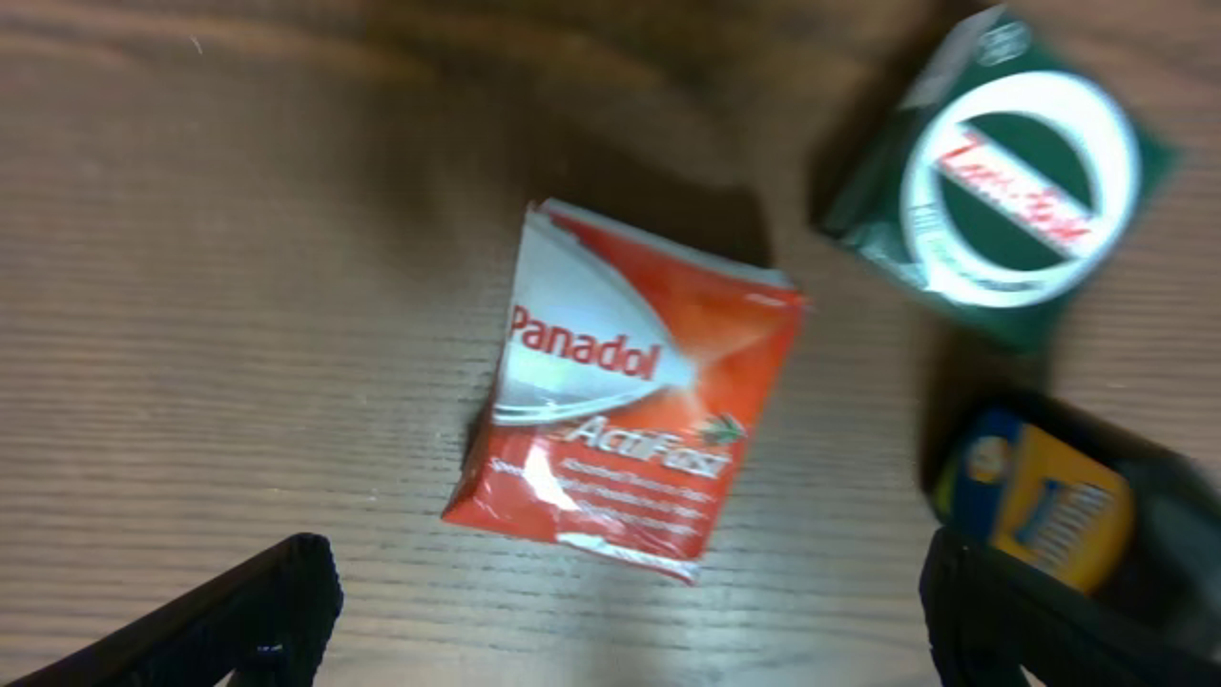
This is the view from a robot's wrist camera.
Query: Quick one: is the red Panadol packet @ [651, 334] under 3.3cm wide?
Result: No
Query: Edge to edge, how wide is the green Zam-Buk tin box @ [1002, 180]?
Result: 6.4cm
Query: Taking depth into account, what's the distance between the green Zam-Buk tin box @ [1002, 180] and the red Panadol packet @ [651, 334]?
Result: 9.5cm
